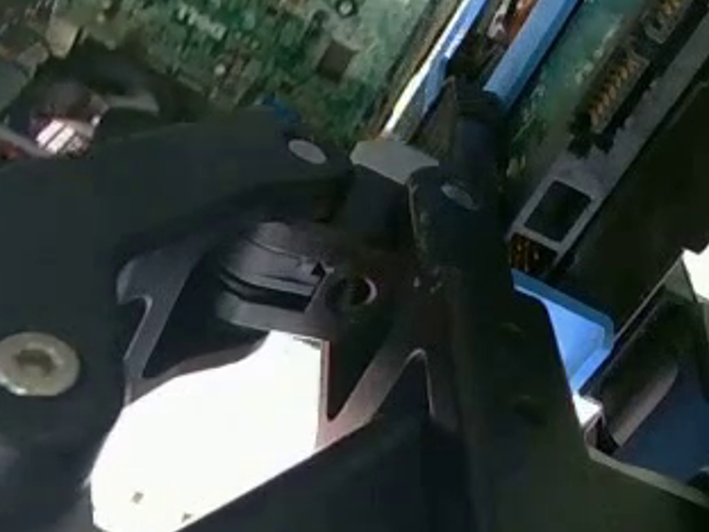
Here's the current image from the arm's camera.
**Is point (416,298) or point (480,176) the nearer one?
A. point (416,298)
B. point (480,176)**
A

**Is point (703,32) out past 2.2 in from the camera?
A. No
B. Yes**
B

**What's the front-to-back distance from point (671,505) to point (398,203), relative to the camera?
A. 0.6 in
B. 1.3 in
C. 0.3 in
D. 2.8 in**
B

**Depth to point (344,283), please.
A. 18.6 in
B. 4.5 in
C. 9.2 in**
B

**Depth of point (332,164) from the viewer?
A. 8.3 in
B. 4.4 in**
B

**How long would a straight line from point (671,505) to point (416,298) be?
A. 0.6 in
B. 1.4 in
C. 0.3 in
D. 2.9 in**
B

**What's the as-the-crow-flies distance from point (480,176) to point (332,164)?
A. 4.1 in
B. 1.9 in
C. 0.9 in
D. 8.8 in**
C

